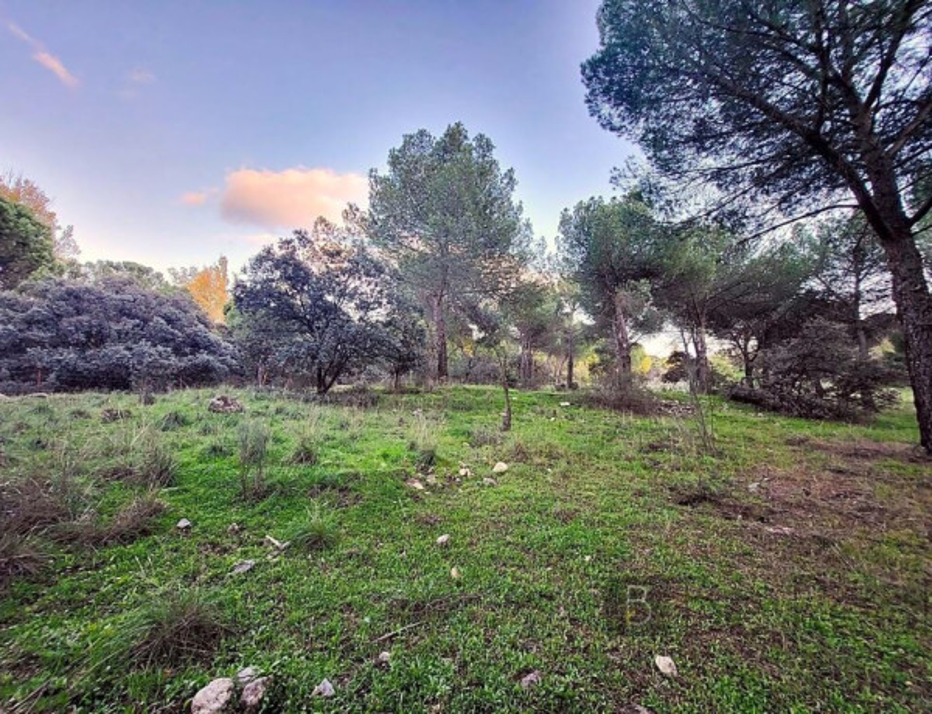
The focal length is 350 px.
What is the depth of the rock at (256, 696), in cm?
112.5
